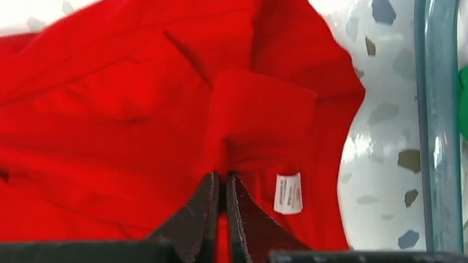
If arms enter from the left and right edges of the photo and the nearer arm always does the grasp, should the left arm take the red cloth @ <78, 130>? Answer: yes
Which side of centre, left or right, is the only one the part of the red cloth @ <78, 130> is absent from? Answer: right
